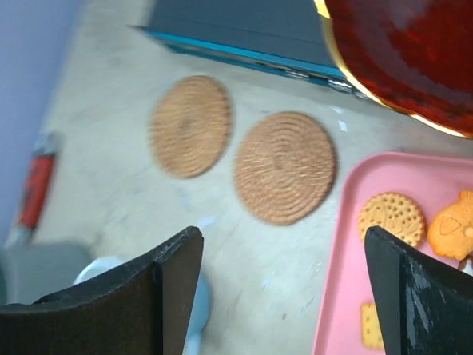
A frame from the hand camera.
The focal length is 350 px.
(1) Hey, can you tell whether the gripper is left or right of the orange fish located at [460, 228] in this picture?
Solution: left
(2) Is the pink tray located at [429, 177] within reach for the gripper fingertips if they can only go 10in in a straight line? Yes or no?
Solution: Yes.
